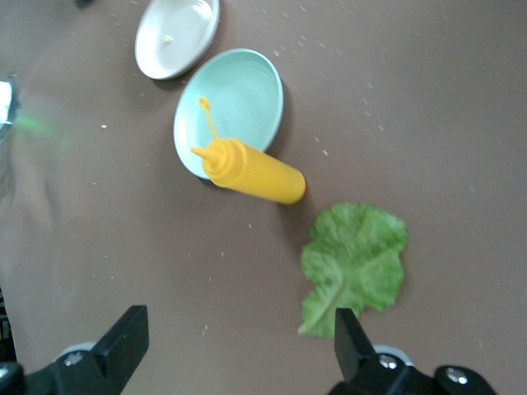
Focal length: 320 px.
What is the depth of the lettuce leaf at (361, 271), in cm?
33.2
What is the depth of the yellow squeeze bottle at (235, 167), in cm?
30.7
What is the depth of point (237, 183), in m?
0.301
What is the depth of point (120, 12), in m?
0.716
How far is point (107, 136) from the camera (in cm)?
66.4
